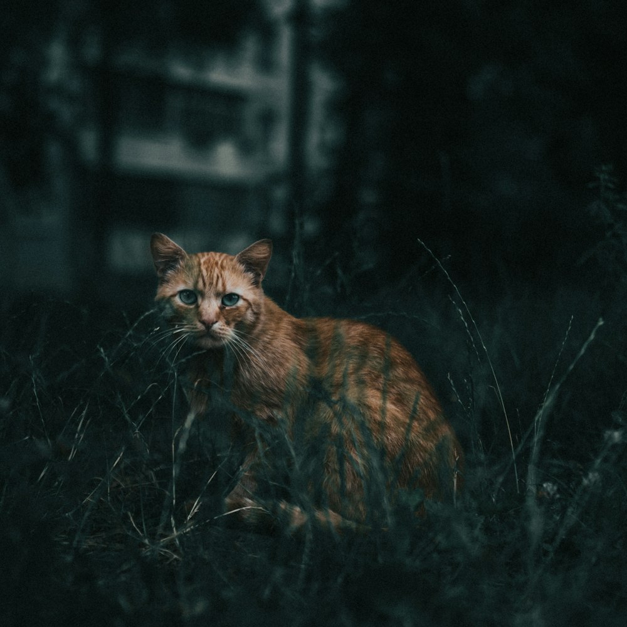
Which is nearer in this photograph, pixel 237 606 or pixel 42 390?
pixel 237 606

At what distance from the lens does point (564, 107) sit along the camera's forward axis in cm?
787

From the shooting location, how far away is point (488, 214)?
279 inches

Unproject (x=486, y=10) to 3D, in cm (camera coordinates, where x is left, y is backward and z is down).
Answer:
(-196, -751, -341)

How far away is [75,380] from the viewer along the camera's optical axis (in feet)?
8.30

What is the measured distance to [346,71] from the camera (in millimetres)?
7691

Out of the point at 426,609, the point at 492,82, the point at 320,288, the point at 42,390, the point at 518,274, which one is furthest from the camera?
the point at 492,82

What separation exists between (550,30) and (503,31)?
64 centimetres

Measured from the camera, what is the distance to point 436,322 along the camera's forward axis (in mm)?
3164

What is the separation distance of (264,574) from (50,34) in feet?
29.3

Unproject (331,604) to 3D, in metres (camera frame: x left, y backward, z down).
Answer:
(-0.04, -1.44, 0.63)

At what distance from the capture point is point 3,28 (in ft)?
26.4

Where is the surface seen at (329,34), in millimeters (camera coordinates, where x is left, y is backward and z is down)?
(-189, -7852, -3296)

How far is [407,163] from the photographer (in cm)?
748

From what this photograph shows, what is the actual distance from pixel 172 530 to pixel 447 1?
714cm

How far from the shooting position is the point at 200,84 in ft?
71.7

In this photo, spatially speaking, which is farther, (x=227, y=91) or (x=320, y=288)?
(x=227, y=91)

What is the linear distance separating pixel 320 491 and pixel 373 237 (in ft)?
16.3

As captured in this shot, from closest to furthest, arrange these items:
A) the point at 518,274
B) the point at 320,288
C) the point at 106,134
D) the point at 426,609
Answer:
1. the point at 426,609
2. the point at 320,288
3. the point at 518,274
4. the point at 106,134

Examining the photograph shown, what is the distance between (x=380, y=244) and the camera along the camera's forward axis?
7.21 meters

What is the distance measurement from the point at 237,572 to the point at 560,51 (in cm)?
764

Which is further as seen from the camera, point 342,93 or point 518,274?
point 342,93

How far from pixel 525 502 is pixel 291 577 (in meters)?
0.71
